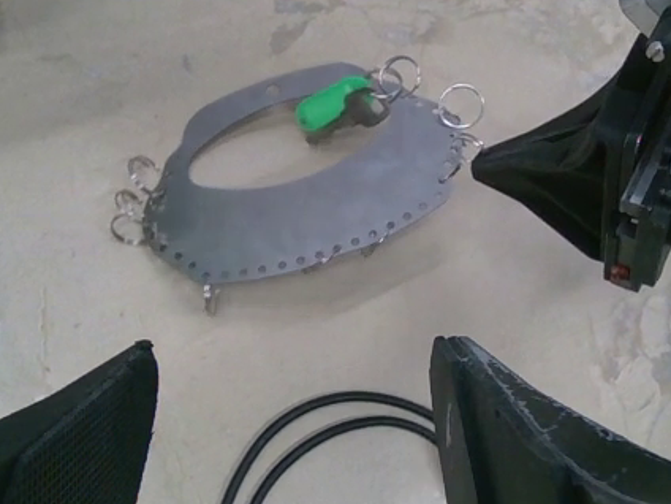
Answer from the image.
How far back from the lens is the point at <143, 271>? 35.4 cm
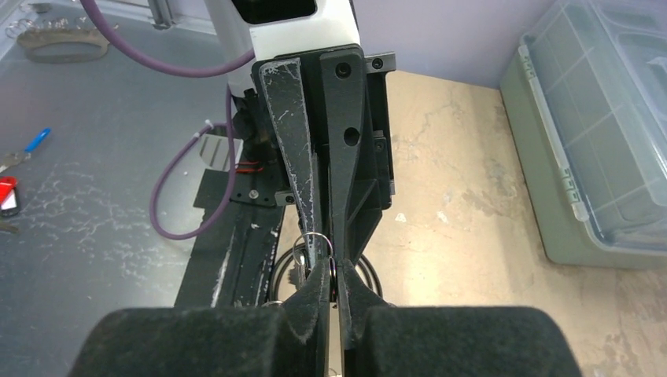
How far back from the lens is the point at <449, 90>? 69.4 cm
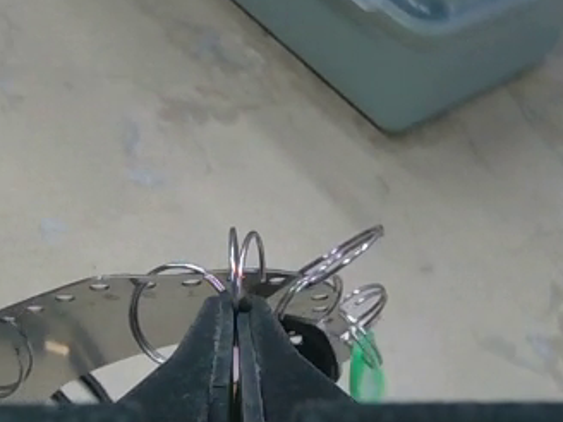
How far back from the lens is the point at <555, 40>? 58.0 cm
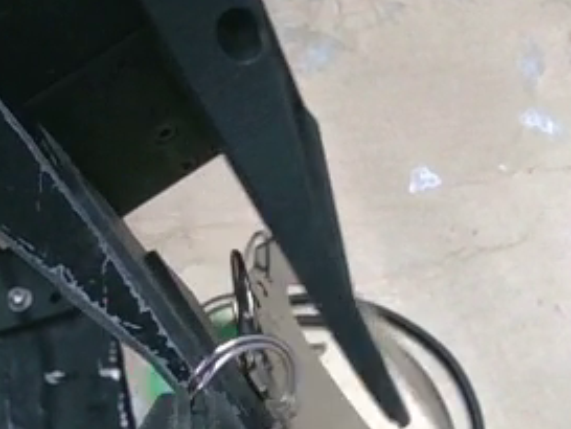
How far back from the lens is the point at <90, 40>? 16.6 cm
